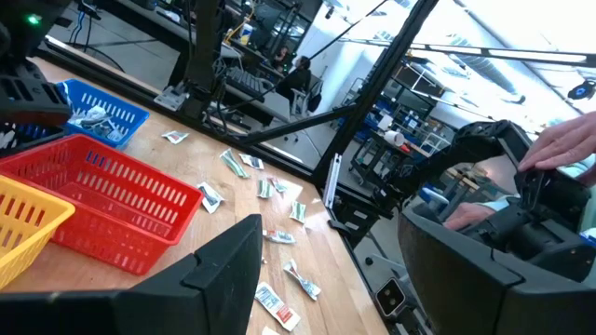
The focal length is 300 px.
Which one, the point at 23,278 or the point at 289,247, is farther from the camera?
the point at 289,247

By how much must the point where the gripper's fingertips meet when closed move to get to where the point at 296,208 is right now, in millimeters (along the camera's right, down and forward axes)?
(-17, 58, 501)

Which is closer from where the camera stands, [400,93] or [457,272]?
[457,272]

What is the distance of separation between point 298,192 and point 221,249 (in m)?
0.633

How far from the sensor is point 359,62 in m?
3.736

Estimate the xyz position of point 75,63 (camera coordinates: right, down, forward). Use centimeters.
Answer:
(-46.4, -22.2, 61.6)

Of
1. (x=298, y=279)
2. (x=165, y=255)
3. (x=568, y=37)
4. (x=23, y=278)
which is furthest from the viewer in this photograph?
(x=568, y=37)

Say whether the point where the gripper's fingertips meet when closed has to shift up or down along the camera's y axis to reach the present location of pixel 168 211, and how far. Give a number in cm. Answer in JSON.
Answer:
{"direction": "down", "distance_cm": 3.0}

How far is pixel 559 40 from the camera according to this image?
3321mm

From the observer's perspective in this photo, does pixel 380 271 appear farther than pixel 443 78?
No

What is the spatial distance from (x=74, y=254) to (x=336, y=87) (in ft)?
12.508

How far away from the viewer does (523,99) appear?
14.451 ft

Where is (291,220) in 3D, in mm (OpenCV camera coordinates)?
(-15, 92, 562)

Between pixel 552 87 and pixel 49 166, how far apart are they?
581.1cm

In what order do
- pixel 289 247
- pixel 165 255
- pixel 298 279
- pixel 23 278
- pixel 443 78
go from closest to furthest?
pixel 23 278 → pixel 165 255 → pixel 298 279 → pixel 289 247 → pixel 443 78

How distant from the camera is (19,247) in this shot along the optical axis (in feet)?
0.611

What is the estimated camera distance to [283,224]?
529 mm

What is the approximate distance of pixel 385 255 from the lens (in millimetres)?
2918

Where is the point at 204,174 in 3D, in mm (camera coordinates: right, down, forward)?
(-170, 6, 534)

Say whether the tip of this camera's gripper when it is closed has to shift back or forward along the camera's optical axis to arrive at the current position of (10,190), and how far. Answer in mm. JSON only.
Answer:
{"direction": "forward", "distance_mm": 115}

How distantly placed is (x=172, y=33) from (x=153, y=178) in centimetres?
83.7

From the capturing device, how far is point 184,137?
0.625 metres

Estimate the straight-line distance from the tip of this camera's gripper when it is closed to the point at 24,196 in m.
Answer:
0.250

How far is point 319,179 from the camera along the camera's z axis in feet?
2.683

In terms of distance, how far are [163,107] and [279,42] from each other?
10.193 feet

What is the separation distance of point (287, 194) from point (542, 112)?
5394 mm

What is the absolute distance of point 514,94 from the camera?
14.333ft
